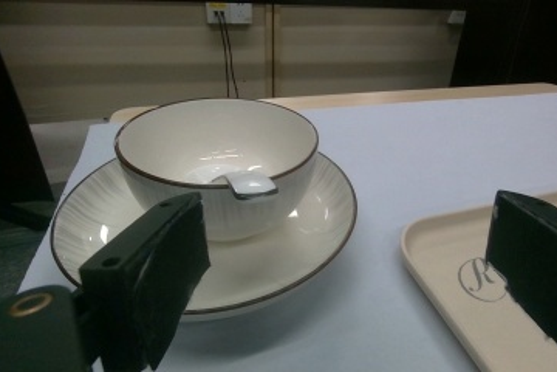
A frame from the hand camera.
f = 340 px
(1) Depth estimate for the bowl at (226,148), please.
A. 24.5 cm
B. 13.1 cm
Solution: A.
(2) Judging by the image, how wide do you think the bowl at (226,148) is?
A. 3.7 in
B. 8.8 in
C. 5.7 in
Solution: A.
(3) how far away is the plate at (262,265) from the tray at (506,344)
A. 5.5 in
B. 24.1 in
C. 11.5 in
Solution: A.
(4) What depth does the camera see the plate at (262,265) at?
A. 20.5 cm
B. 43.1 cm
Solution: A.
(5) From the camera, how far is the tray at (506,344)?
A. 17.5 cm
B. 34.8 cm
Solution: A.
